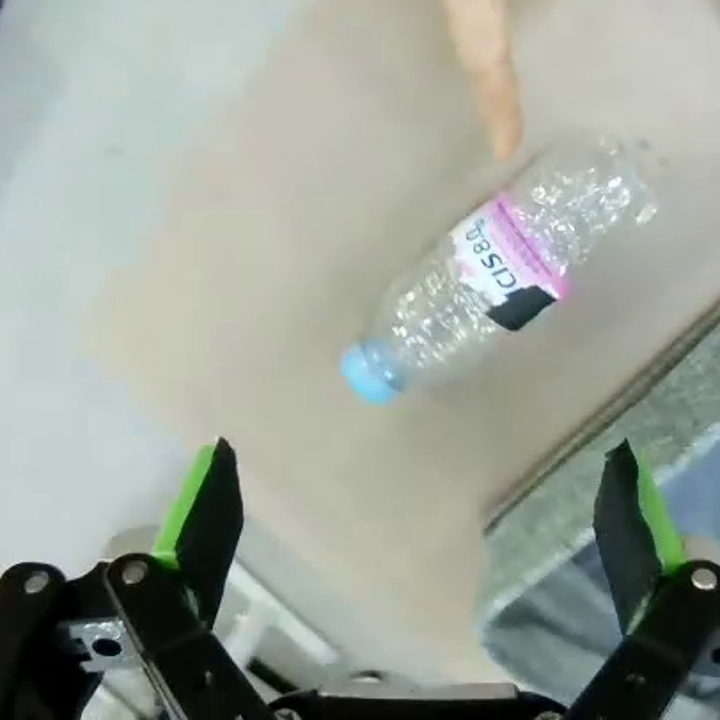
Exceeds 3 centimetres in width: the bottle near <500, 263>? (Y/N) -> Y.
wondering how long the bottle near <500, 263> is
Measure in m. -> Approximately 0.182 metres.
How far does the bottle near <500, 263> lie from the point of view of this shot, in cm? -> Approximately 26.9 centimetres.
